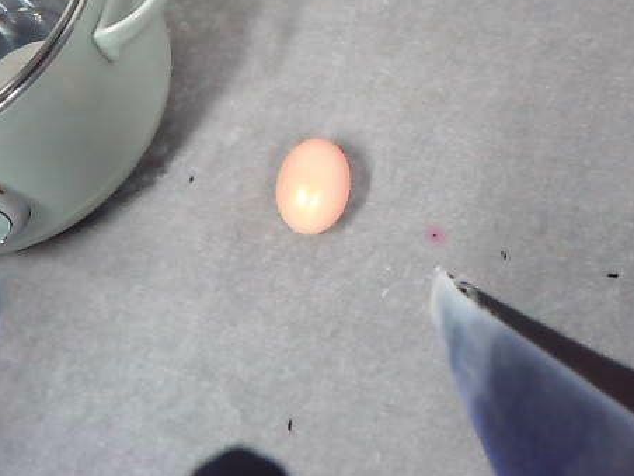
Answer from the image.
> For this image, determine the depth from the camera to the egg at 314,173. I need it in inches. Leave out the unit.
14.2
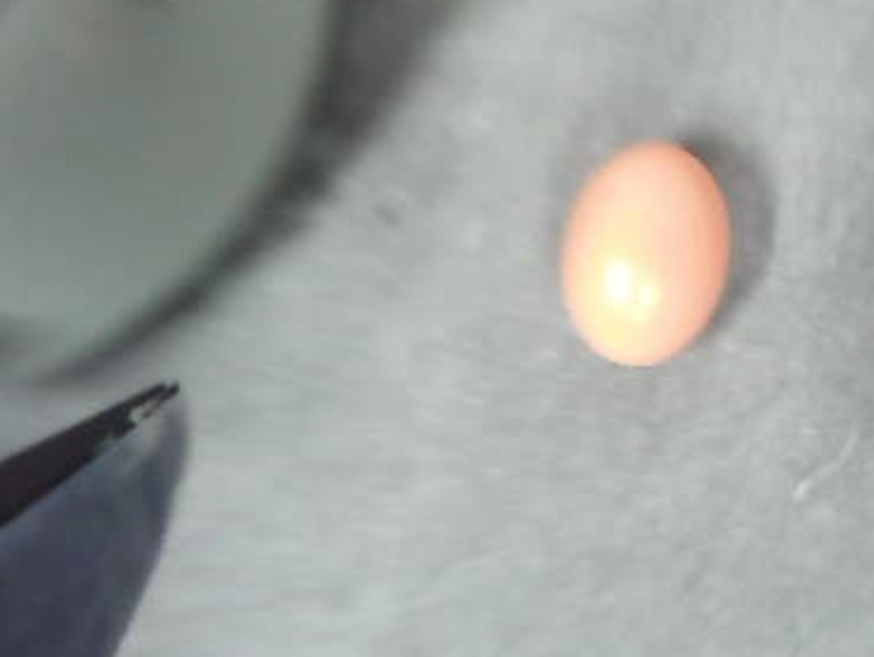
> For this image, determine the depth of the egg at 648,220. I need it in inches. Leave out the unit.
10.6
